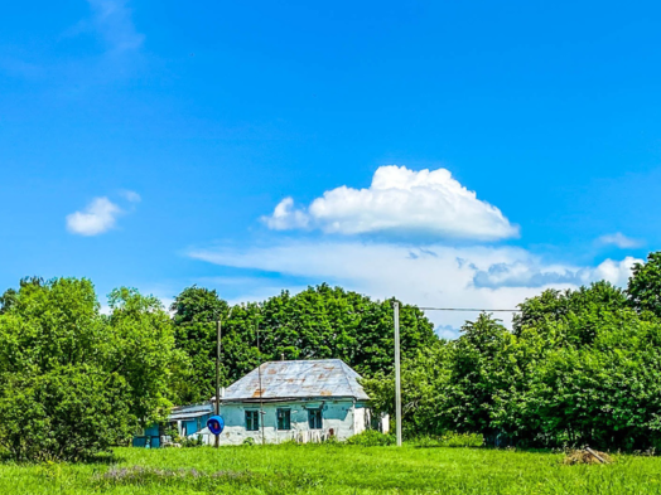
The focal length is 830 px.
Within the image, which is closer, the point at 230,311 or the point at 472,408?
the point at 472,408

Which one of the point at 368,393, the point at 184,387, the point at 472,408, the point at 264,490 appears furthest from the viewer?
the point at 184,387

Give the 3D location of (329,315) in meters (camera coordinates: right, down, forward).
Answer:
(-0.34, 6.11, 74.03)

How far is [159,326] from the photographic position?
4186 cm

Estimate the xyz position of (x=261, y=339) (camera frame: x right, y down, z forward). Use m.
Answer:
(-6.40, 8.35, 74.35)

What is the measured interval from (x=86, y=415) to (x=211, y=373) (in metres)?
49.0

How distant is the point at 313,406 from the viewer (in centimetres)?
5068

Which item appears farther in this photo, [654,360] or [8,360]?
[8,360]

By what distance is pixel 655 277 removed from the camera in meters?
56.6

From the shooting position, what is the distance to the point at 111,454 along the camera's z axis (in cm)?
2339

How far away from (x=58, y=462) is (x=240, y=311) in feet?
180

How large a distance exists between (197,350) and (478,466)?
168 ft

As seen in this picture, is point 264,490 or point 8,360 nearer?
point 264,490

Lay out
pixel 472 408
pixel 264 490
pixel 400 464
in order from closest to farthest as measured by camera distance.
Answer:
pixel 264 490
pixel 400 464
pixel 472 408

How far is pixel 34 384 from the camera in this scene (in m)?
22.4

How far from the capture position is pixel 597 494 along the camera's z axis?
46.3 feet

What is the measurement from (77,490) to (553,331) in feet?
87.2

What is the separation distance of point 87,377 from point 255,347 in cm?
5040

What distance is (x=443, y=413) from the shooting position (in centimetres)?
3791

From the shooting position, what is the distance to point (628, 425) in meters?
29.6

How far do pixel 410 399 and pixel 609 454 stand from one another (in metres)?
16.5

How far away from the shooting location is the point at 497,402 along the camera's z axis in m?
35.3

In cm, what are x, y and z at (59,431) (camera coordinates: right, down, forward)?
(-738, 504, 2186)
